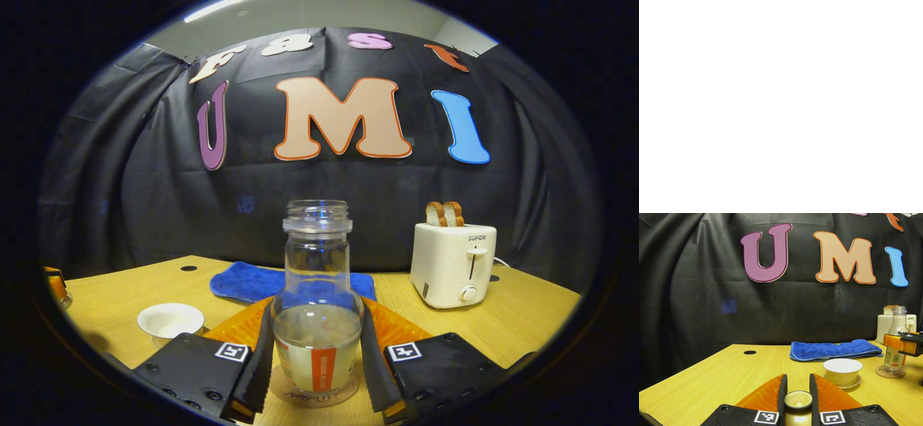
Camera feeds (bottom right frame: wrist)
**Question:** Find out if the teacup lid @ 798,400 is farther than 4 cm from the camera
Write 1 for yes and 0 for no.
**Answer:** 1

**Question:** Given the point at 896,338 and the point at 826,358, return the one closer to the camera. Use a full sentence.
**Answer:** Between the point at 826,358 and the point at 896,338, the nearer to the camera turns out to be the point at 896,338.

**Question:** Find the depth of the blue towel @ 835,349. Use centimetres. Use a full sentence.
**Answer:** The z-distance from the camera to the blue towel @ 835,349 is 44.0 cm.

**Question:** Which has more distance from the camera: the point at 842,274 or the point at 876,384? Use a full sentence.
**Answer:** When the point at 876,384 and the point at 842,274 are compared by camera distance, the farther is the point at 842,274.

